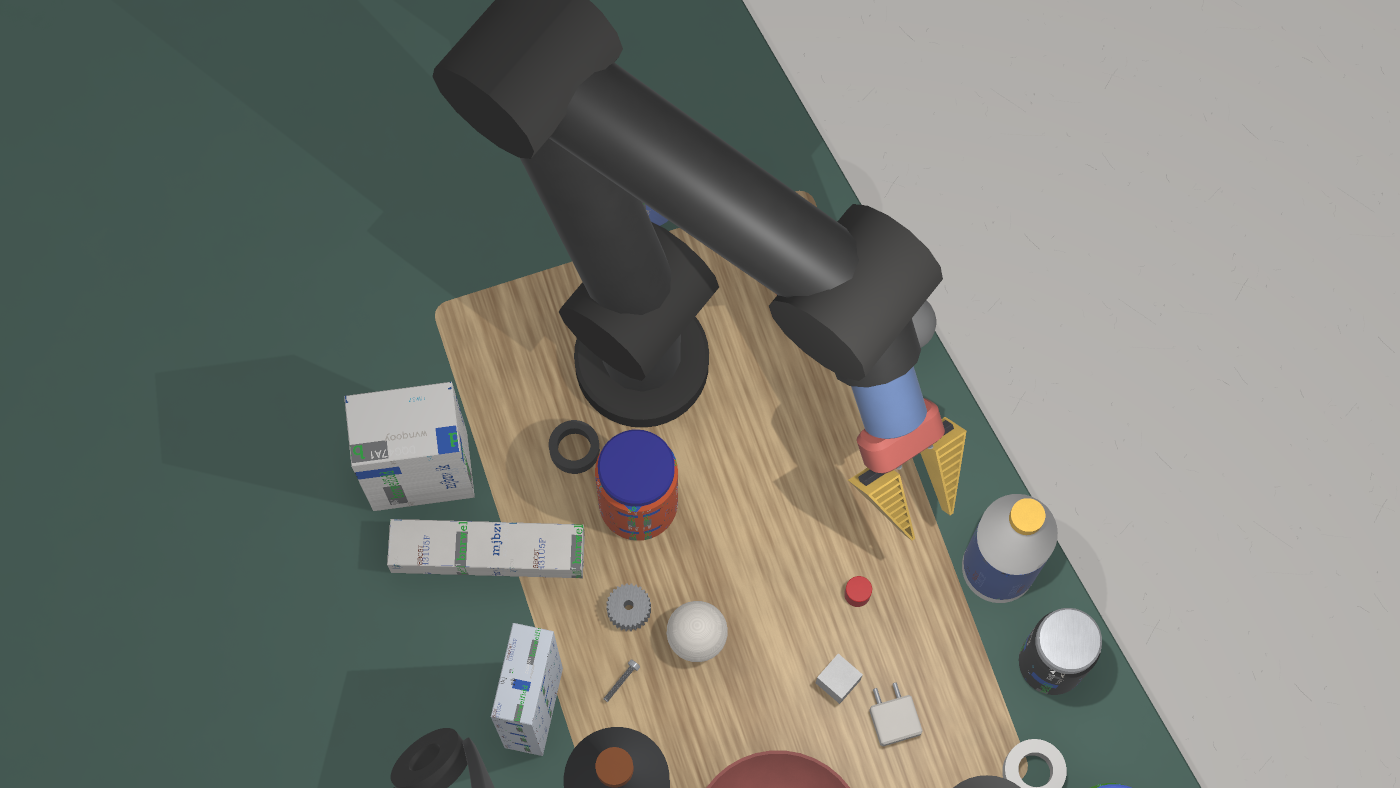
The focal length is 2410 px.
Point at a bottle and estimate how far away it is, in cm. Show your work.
Position in the image: (1009, 548)
Edges: (975, 531), (1043, 565)
Span in pixels = √((1043 − 975)² + (565 − 531)²) = 76 px
Real span ≈ 6.8 cm
Distance = focal length × real span / span in pixels = 2410 × 6.8 / 76 = 215.6 cm
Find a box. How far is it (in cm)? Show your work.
Position in the image: (409, 446)
Edges: (350, 454), (467, 439)
Span in pixels = √((467 − 350)² + (454 − 439)²) = 118 px
Real span ≈ 10.5 cm
Distance = focal length × real span / span in pixels = 2410 × 10.5 / 118 = 214.4 cm
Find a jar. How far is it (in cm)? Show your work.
Position in the image: (1060, 651)
Edges: (1032, 630), (1088, 672)
Span in pixels = √((1088 − 1032)² + (672 − 630)²) = 70 px
Real span ≈ 6.2 cm
Distance = focal length × real span / span in pixels = 2410 × 6.2 / 70 = 213.5 cm
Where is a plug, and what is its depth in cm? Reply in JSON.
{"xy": [895, 718], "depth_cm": 223.2}
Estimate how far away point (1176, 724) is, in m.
2.941
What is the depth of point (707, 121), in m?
2.422
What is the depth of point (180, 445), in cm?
231.8
